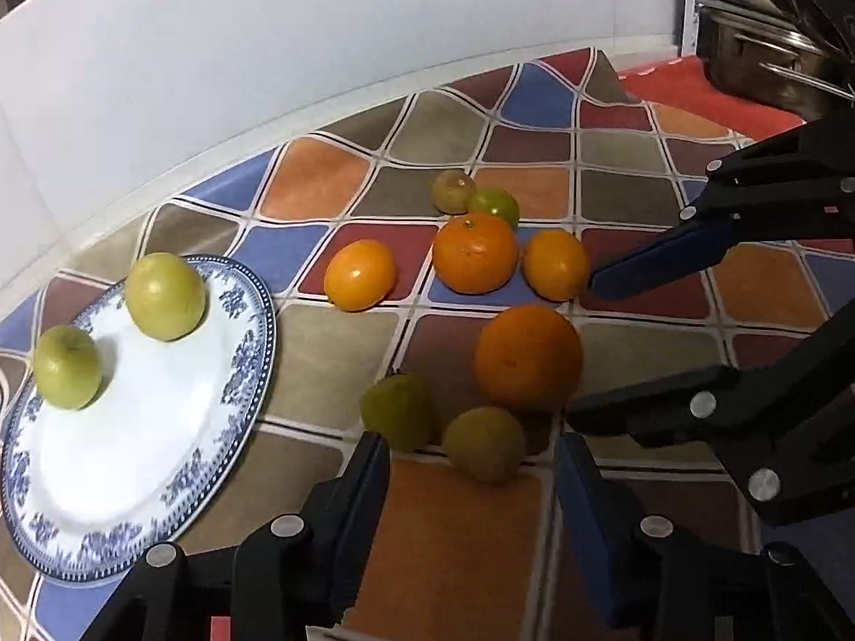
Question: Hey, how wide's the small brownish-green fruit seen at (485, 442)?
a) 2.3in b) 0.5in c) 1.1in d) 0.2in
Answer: c) 1.1in

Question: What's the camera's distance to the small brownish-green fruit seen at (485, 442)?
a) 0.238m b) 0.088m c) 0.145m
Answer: c) 0.145m

